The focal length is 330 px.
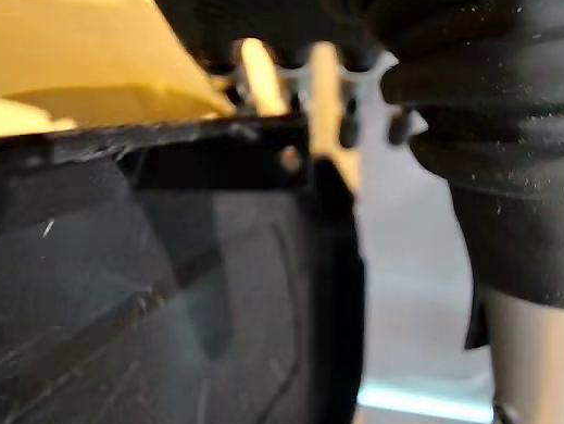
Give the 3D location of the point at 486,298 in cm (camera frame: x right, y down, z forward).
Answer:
(4.3, 1.8, 6.5)

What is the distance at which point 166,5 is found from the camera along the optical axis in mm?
91

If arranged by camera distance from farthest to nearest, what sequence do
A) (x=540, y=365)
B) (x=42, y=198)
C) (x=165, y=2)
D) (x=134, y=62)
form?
(x=134, y=62), (x=42, y=198), (x=165, y=2), (x=540, y=365)

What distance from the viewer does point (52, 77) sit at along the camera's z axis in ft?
0.44

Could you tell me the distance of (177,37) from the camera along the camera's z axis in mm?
108

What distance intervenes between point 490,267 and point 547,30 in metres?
0.04

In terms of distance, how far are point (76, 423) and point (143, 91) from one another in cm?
14.3

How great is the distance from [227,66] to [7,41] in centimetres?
7.5

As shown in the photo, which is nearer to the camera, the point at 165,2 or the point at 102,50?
the point at 165,2

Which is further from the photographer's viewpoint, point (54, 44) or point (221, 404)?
point (221, 404)

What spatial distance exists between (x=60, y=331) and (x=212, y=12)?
165 mm

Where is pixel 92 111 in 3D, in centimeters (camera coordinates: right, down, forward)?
(-7.8, -4.2, 14.4)

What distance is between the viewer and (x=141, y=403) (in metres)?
0.15

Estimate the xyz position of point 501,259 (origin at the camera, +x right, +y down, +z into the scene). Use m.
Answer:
(0.041, 0.009, 0.058)

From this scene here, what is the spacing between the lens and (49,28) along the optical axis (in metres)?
0.13

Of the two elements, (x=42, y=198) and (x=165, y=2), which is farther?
(x=42, y=198)

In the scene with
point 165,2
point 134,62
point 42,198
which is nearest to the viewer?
point 165,2

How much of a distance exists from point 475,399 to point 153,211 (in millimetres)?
665

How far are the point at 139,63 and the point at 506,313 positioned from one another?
0.17 meters

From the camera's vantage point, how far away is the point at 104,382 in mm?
142

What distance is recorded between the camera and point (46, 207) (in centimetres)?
12.3

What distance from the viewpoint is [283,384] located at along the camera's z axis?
22.3 cm

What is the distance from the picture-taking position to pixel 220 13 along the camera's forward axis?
0.09 meters
